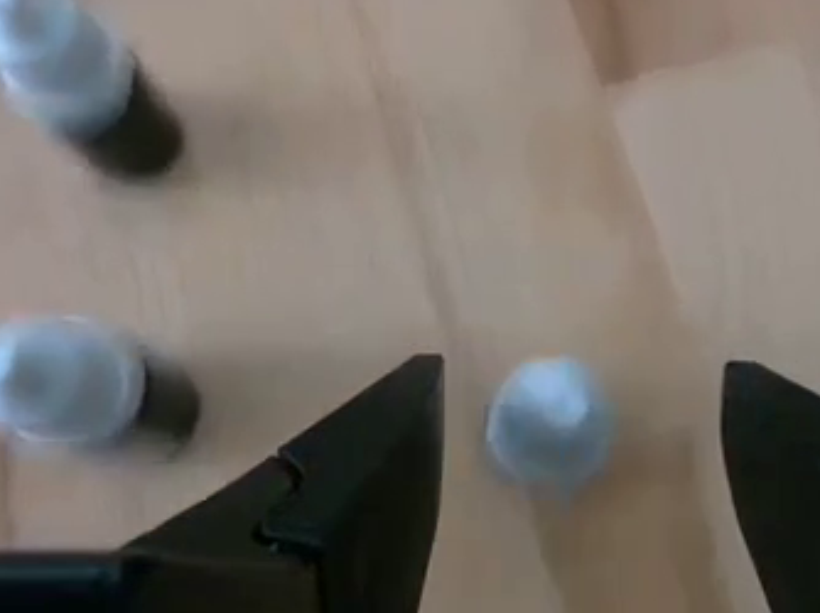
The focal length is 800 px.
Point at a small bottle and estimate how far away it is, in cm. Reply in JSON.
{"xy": [69, 72], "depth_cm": 11.9}
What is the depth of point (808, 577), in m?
0.082
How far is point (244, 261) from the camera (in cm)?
15.2
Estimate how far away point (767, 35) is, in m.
0.170
